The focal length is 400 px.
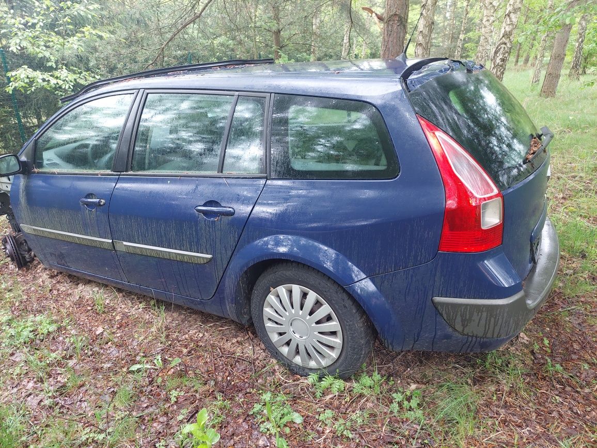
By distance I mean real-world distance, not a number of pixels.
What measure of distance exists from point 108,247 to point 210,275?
962mm

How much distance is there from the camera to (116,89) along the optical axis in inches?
115

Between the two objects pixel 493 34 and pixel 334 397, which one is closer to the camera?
pixel 334 397

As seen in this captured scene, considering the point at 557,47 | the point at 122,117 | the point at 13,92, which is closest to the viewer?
the point at 122,117

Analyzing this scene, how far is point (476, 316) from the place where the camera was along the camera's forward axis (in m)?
1.84

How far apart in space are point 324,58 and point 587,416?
48.8ft

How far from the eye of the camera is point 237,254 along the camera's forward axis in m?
2.31

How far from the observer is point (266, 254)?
2182 millimetres

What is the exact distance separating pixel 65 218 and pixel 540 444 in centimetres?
336

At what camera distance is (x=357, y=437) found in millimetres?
1979

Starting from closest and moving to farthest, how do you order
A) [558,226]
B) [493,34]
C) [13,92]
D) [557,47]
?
[558,226], [13,92], [557,47], [493,34]

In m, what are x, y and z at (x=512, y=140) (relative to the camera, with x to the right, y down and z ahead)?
(1.13, -0.44, 2.13)

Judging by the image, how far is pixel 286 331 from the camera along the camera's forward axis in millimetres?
2340

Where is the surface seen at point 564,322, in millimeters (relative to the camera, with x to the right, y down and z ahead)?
(1770, 656, 2668)

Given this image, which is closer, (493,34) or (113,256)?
(113,256)

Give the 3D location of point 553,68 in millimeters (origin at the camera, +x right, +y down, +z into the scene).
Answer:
(6766, -4118, 10633)

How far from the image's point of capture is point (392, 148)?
1.88 metres

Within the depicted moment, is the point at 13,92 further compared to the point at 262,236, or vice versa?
the point at 13,92

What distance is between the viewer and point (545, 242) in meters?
2.47

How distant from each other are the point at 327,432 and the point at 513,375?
1.09 meters

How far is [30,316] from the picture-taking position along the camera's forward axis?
3203 mm

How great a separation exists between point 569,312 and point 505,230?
1.43 meters

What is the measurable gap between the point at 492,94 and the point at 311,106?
1.10 meters
